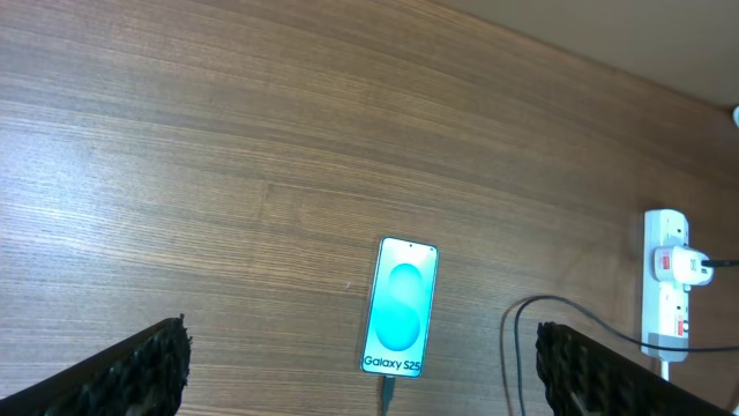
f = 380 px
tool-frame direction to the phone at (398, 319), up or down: down
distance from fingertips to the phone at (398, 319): 13.0 inches
